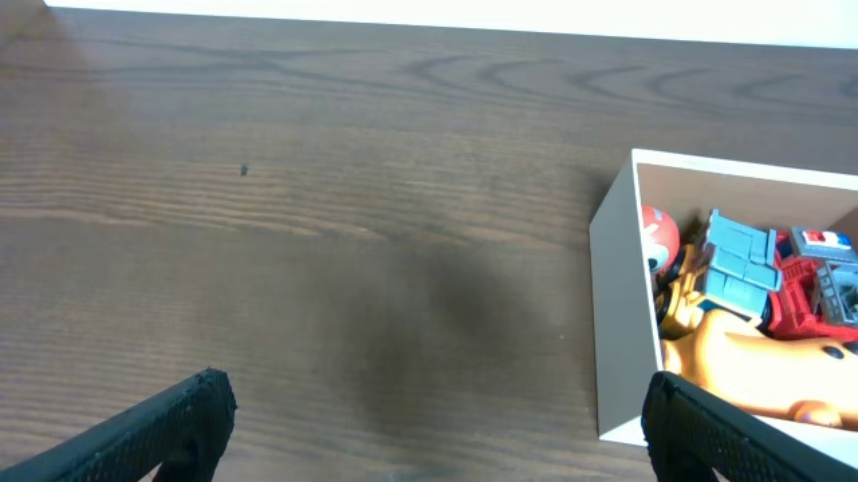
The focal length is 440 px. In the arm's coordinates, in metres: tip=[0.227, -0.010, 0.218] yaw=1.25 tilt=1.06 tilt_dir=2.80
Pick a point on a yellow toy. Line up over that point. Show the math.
Yellow toy: pixel (784, 379)
Going straight down, the gripper lands: below the image
Offset right in the image ~ 0.207 m
Offset up in the image ~ 0.050 m
Image right, in the arm's axes = (cos(yaw), sin(yaw)) = (cos(1.25), sin(1.25)) = (0.315, 0.949)
Image up, in the arm's axes = (-sin(yaw), cos(yaw)) = (-0.949, 0.315)
Move = offset right * image right + offset up * image up = 0.207 * (0.315, 0.949) + 0.050 * (-0.949, 0.315) = (0.018, 0.212) m
New position = tip + move = (0.227, -0.010) + (0.018, 0.212) = (0.245, 0.202) m
Length of the move = sqrt(0.018**2 + 0.212**2) = 0.213 m
Lined up before the move (within 0.02 m)? 0.213 >= 0.02, so no
